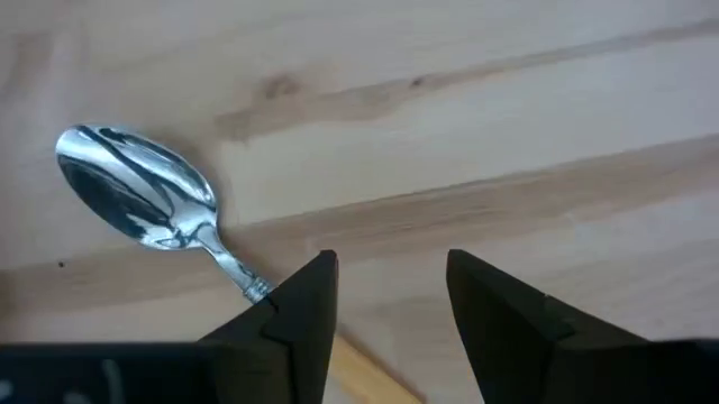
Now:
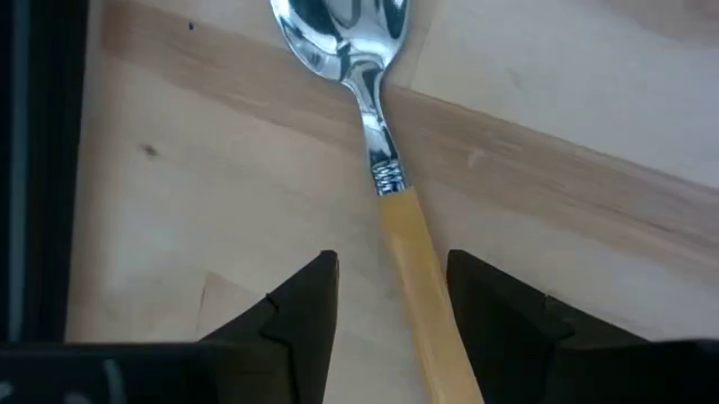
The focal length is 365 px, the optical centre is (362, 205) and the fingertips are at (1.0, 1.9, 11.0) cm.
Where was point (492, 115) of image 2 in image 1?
[302, 212]
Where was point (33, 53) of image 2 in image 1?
out of view
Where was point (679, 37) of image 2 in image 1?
[374, 116]
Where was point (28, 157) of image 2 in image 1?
out of view
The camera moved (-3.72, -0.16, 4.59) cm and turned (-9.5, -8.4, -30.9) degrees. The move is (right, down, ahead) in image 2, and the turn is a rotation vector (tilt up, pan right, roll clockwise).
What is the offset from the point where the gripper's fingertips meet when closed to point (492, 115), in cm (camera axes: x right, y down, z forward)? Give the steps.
Same point in image 1: (302, 212)
Lens distortion: small
With the camera's turn undone = (302, 212) rotated by (9.5, 8.4, 30.9) degrees = (374, 136)
Shift in x = 374 - 492 = -118 px
Pixels from centre = 374 - 362 = 12 px
Depth = (focal length * move right - pixels from centre * move ahead) / shift = (365 * (-3.72) - 12 * 4.59) / (-118) = (-1357.8 - 55.08) / (-118) = -1412.88 / (-118) = 12.0 cm
Right of the camera = (x - centre x) * depth / focal length = (492 - 362) * 12.0 / 365 = 4.3 cm
Down from the camera = (y - centre y) * depth / focal length = (115 - 205) * 12.0 / 365 = -3.0 cm
Offset = (right, down, depth) - fingertips = (4.3, -3.0, 12.0) - (1.0, 1.9, 11.0) = (3.3, -4.9, 1.0) cm
Would closing now pinch that exact spot? no
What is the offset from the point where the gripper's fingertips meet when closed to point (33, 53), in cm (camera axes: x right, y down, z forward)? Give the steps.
Same point in image 1: out of view, so can't triangulate
Depth by eye ≈ 13.5 cm
Right of the camera ≈ -12.3 cm
Down from the camera ≈ -5.7 cm
Offset = (right, down, depth) - fingertips = (-12.3, -5.7, 13.5) - (1.0, 1.9, 11.0) = (-13.3, -7.6, 2.5) cm
Would closing now pinch that exact spot? no
